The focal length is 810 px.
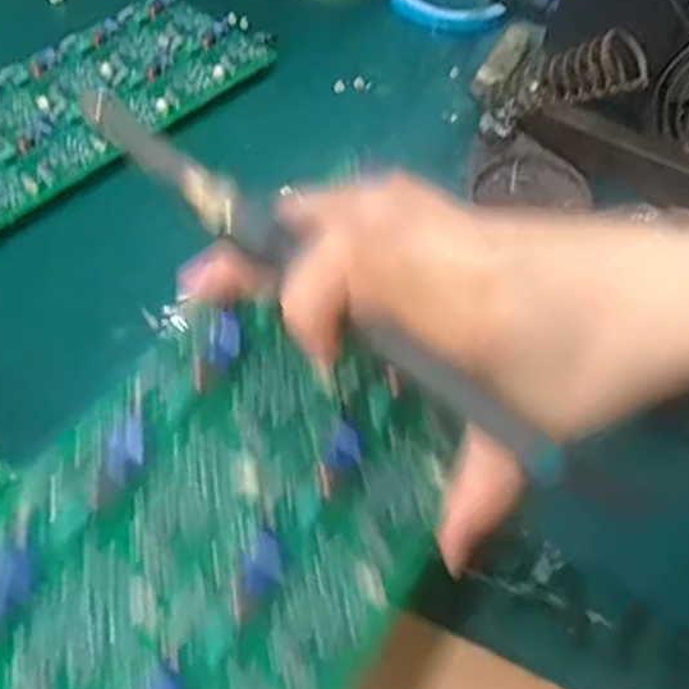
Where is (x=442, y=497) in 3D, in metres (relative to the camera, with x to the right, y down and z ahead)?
(0.033, 0.052, 0.275)

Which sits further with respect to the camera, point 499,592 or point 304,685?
point 499,592

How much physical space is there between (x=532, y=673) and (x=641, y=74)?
28.2 cm

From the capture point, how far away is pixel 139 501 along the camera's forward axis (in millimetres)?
233

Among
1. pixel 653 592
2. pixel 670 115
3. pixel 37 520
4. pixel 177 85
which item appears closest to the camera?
pixel 37 520

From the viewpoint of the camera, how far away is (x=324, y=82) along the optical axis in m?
0.51

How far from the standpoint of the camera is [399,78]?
515 millimetres

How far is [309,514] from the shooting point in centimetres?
25.2

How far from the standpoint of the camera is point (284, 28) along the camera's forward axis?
0.53 m

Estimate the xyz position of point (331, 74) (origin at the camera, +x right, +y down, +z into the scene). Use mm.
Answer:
(-8, -171, 513)

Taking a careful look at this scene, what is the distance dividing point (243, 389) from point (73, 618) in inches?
3.20

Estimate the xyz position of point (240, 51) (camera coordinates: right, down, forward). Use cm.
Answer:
(-6.5, -18.3, 50.8)

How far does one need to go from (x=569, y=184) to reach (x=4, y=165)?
1.013 feet

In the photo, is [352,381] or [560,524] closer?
[352,381]

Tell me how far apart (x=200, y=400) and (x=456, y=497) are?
9.2cm

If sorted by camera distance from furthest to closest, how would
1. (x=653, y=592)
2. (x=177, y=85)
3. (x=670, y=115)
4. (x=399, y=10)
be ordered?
(x=399, y=10) > (x=177, y=85) > (x=670, y=115) > (x=653, y=592)

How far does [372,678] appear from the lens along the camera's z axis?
12.00 inches

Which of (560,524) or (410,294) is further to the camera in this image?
(560,524)

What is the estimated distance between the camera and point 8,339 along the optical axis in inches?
15.26

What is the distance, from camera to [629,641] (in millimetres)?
322

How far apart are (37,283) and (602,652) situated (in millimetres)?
309

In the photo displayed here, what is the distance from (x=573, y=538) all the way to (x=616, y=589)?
26 mm

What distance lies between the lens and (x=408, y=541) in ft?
0.87
